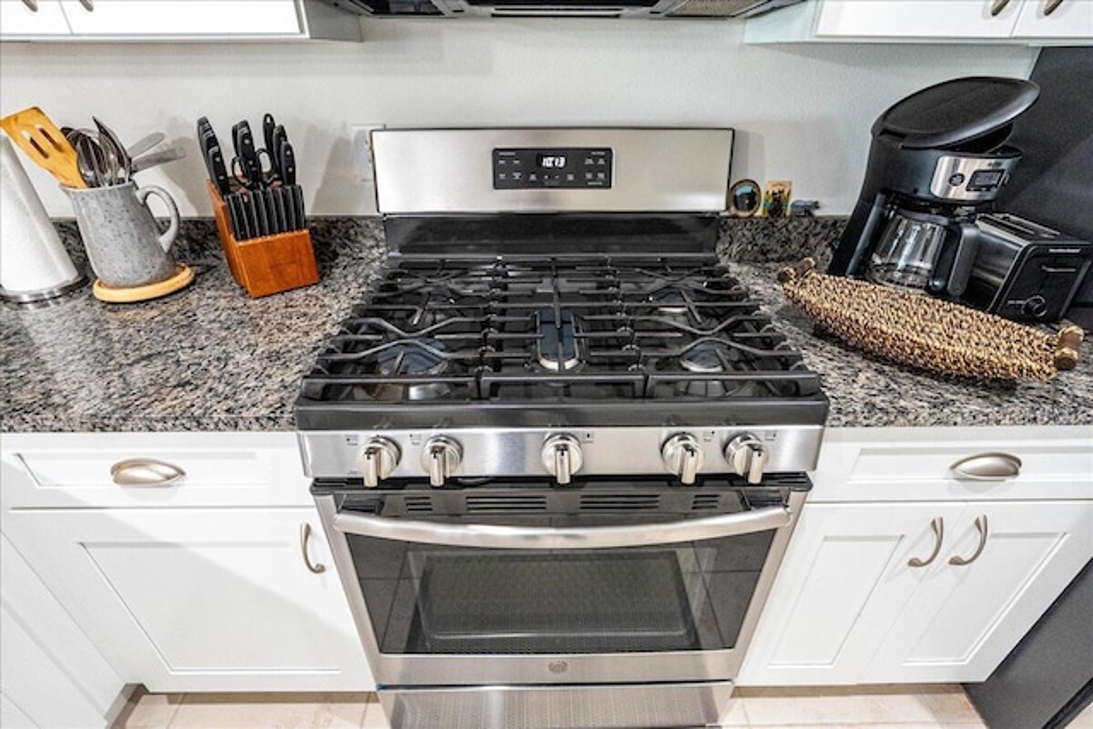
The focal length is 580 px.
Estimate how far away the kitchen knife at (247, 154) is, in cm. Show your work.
Edges: (239, 121), (253, 188)
Real span across the line of sight ≈ 12.3 cm
Span in pixels = √((253 − 239)² + (188 − 121)²) = 68 px
Distance from the camera = focal length × real span ÷ span in pixels = 580 × 12.3 ÷ 68 = 104.9 cm
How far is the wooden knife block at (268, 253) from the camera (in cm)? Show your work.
Edges: (207, 183), (319, 281)
Real span across the line of sight ≈ 29.1 cm
Span in pixels = √((319 − 207)² + (281 − 183)²) = 149 px
Distance from the camera = focal length × real span ÷ span in pixels = 580 × 29.1 ÷ 149 = 113.3 cm
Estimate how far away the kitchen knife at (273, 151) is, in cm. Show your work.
Edges: (269, 113), (275, 179)
Real span across the line of sight ≈ 12.3 cm
Span in pixels = √((275 − 269)² + (179 − 113)²) = 66 px
Distance from the camera = focal length × real span ÷ span in pixels = 580 × 12.3 ÷ 66 = 108.1 cm
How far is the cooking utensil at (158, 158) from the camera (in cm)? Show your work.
Edges: (131, 166), (185, 150)
Real span across the line of sight ≈ 10.4 cm
Span in pixels = √((185 − 131)² + (166 − 150)²) = 56 px
Distance from the camera = focal length × real span ÷ span in pixels = 580 × 10.4 ÷ 56 = 107.7 cm
